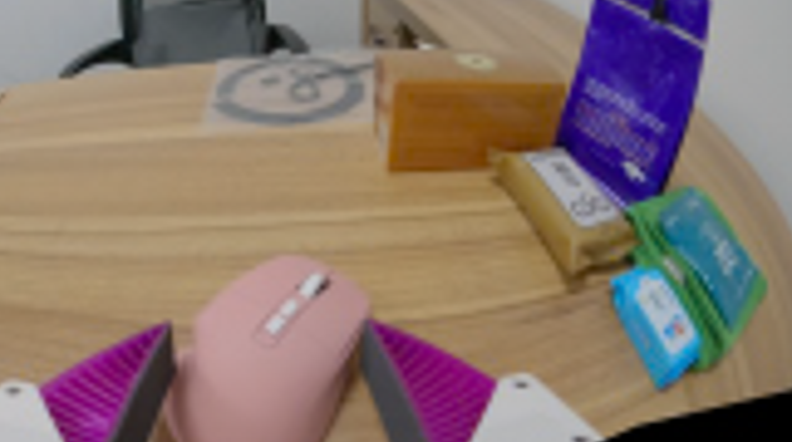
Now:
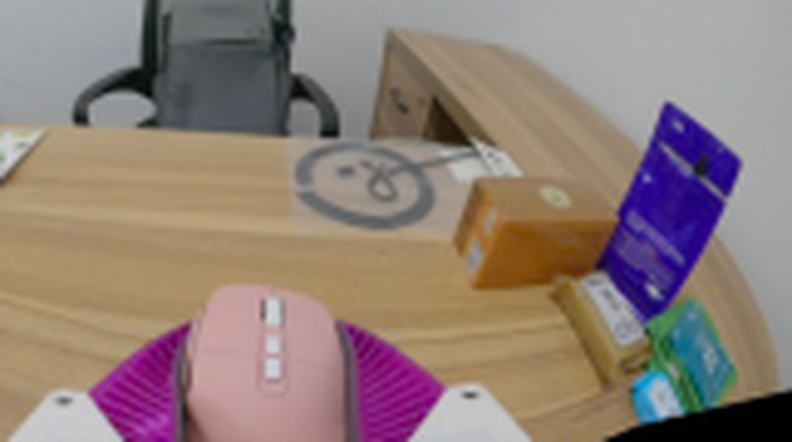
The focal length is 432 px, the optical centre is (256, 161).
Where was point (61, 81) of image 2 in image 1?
[59, 68]
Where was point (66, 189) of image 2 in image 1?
[9, 130]
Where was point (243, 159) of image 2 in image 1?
[171, 84]
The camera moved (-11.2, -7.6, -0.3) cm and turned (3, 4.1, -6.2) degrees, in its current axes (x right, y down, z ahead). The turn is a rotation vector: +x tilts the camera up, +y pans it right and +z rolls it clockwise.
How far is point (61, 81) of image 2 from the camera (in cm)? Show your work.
Match in image 1: (59, 68)
Lens distortion: too large to triangulate
Depth by eye ≈ 169.5 cm
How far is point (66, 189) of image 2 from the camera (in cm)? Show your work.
Match in image 1: (9, 130)
Lens distortion: too large to triangulate
Depth by eye ≈ 42.7 cm
